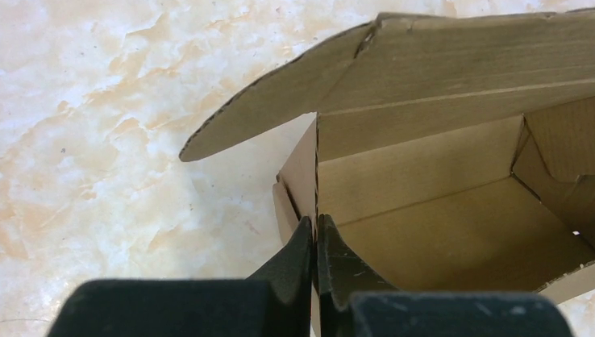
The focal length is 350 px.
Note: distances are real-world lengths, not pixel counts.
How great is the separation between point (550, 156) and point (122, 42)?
0.915 ft

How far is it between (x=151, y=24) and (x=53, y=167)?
103 mm

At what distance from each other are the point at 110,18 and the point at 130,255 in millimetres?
144

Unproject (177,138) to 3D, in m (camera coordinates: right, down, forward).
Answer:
(-0.072, -0.018, 0.216)

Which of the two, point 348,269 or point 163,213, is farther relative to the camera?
point 163,213

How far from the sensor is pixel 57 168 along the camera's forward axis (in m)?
0.202

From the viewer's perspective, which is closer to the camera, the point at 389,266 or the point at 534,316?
the point at 534,316

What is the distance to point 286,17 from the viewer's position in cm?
24.2

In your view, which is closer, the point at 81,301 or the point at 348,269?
the point at 81,301

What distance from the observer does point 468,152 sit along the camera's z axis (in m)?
0.226

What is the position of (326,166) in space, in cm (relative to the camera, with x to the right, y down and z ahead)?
(1.7, -0.1, 20.2)

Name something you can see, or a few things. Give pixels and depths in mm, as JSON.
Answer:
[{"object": "box", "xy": [454, 227], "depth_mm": 224}]

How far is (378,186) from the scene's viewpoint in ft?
0.720

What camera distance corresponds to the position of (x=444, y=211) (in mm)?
231

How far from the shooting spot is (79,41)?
216 mm

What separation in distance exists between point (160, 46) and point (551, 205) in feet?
0.910

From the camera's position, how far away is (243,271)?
20.9 cm

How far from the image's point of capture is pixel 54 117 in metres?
0.206
